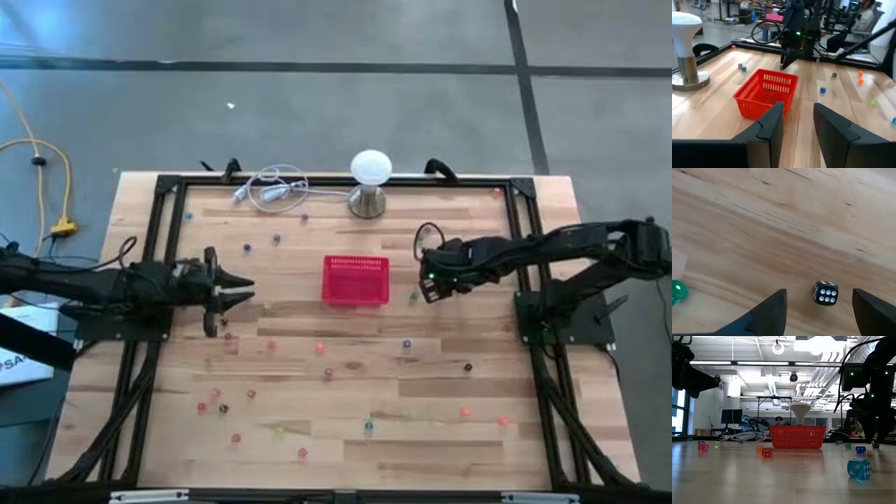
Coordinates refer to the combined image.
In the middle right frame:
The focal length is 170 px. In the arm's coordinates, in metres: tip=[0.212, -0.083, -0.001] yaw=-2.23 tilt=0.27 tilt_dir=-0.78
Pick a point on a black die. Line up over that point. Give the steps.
Black die: pixel (826, 293)
Spot straight below the gripper: (822, 293)
Offset right in the image ≈ 0.002 m
Offset up in the image ≈ 0.000 m
Image right, in the arm's axes = (cos(yaw), sin(yaw)) = (cos(-2.23), sin(-2.23)) = (-0.612, -0.790)
Image up, in the arm's axes = (-sin(yaw), cos(yaw)) = (0.790, -0.612)
Move = offset right × image right + offset up × image up = 0.002 × (-0.612, -0.790) + 0.000 × (0.790, -0.612) = (-0.001, -0.002) m
New position = tip + move = (0.212, -0.083) + (-0.001, -0.002) = (0.211, -0.085) m
Length of the move = √((-0.001)² + (-0.002)²) = 0.002 m
Lined up before the move (within 0.02 m)? 0.002 < 0.02, so yes
